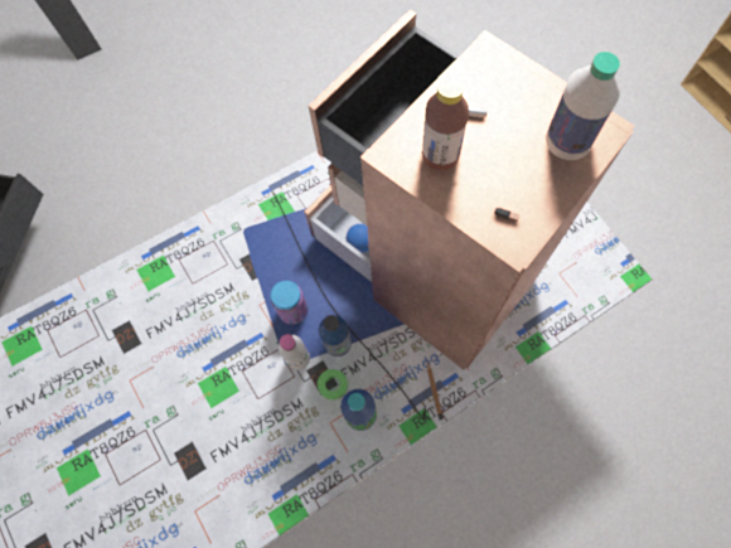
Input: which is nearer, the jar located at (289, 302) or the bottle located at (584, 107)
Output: the bottle
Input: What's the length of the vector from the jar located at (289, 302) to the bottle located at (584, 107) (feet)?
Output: 2.4 ft
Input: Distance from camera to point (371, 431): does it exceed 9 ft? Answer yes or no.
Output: no
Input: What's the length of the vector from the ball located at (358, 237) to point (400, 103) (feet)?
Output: 1.3 ft
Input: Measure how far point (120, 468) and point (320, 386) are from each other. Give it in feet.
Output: 1.4 ft
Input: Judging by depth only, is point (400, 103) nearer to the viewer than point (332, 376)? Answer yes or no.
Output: yes
